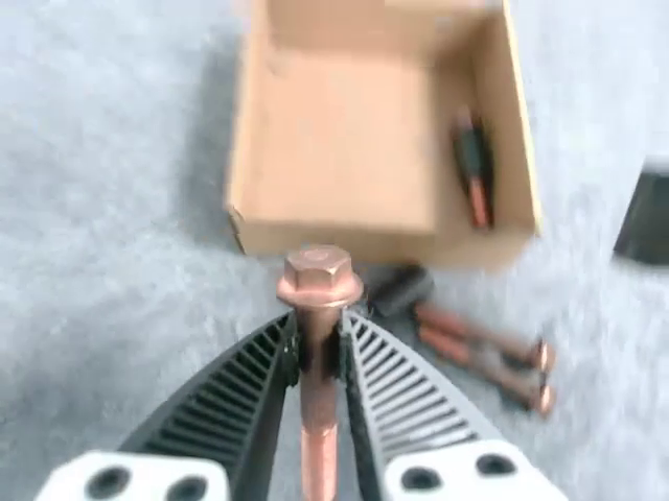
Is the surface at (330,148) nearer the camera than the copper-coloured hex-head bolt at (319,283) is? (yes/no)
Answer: No
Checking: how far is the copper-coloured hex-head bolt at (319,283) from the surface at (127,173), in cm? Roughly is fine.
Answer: Approx. 22cm
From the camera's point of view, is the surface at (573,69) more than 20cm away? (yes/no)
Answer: Yes
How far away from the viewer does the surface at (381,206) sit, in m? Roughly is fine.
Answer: Approx. 0.28m
